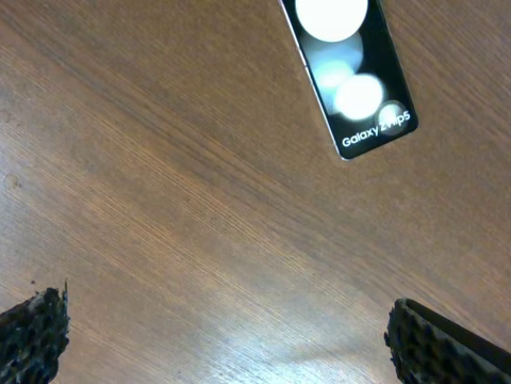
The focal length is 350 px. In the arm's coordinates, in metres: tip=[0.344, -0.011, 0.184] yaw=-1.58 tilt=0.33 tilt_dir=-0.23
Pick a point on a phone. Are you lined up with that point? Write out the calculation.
Phone: at (339, 27)
Spot straight below the gripper: (216, 202)
Gap right in the picture ≈ 0.094 m
Gap up in the picture ≈ 0.139 m
Picture right, in the arm's axes = (cos(yaw), sin(yaw)) = (cos(-1.58), sin(-1.58)) = (-0.009, -1.000)
Picture up, in the arm's axes = (-sin(yaw), cos(yaw)) = (1.000, -0.009)
Move = gap right * picture right + gap up * picture up = 0.094 * (-0.009, -1.000) + 0.139 * (1.000, -0.009) = (0.138, -0.095) m
Goal = tip + move = (0.344, -0.011) + (0.138, -0.095) = (0.482, -0.106) m
Distance to move = sqrt(0.138^2 + (-0.095)^2) = 0.168 m
Lined up (within 0.02 m)? 0.168 >= 0.02, so no
